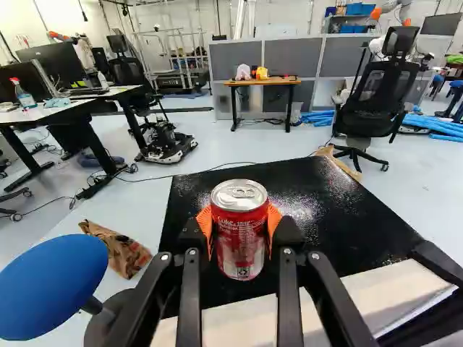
Tell me how wide the red can is. Tell me briefly.
Answer:
The red can is approximately 4.6cm in width.
Pick the nearer of the brown bag at pixel (127, 254) and the red can. Use a full sentence.
Answer:
In the comparison between the brown bag at pixel (127, 254) and the red can, the closer to the camera is the red can.
From the image, estimate how long the red can really is. Use a full sentence.
Answer:
The real-world length of the red can comes to approximately 11.8cm.
